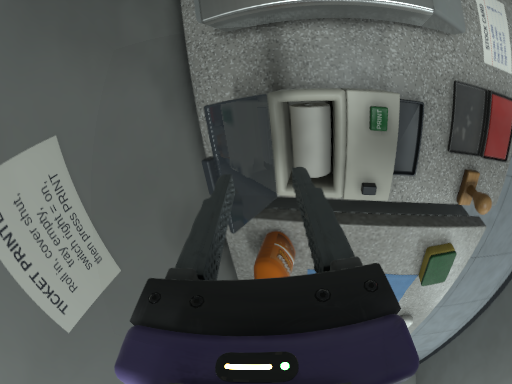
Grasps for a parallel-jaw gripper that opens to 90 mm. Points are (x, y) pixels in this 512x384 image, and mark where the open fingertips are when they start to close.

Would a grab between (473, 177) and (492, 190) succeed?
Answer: No

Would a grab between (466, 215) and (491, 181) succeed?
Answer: Yes

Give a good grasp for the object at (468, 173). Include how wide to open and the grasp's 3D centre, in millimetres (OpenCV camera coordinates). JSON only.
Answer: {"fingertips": [[469, 218], [486, 176]], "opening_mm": 75, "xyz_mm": [339, 9, 191]}

